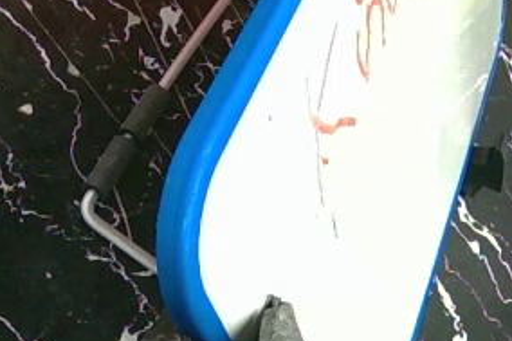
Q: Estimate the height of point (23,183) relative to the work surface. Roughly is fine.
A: 0 centimeters
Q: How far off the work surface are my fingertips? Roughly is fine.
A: 11 centimeters
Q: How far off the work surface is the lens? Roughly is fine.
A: 24 centimeters
